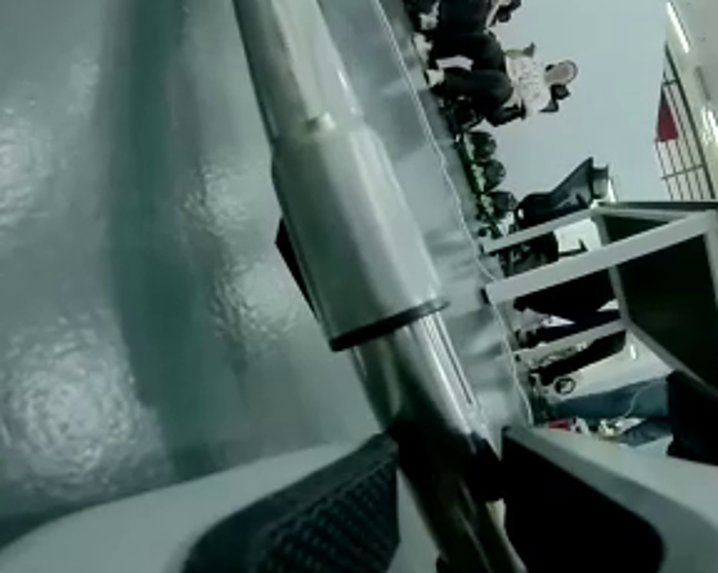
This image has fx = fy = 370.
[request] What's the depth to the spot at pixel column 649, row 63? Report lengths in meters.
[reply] 2.797 meters
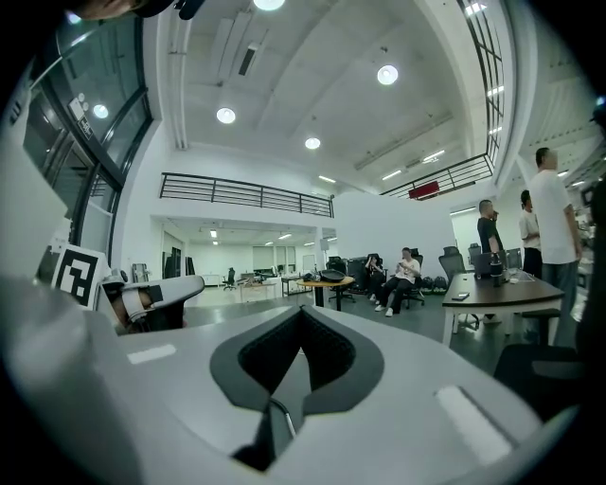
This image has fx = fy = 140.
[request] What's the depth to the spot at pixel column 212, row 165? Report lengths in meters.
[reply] 3.742 meters
